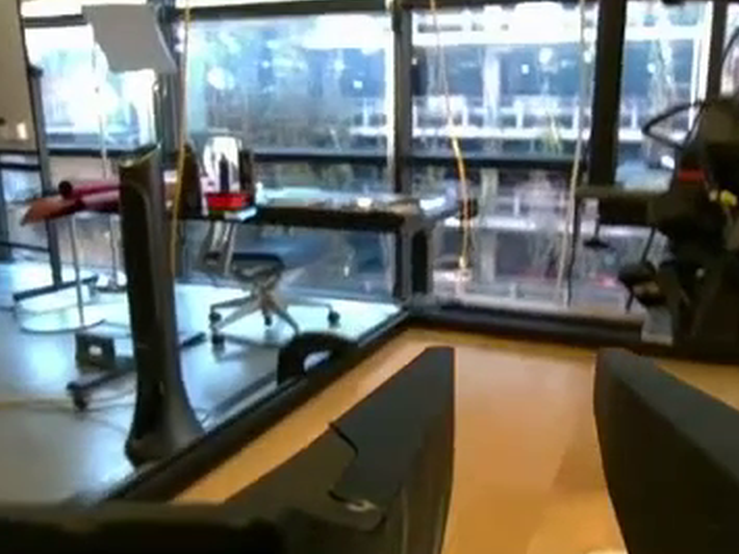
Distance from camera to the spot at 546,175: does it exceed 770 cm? nope
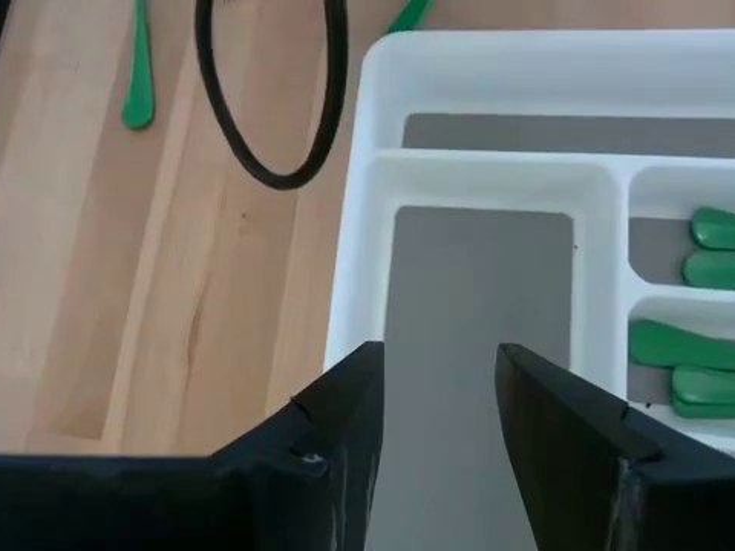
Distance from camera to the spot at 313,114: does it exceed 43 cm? nope
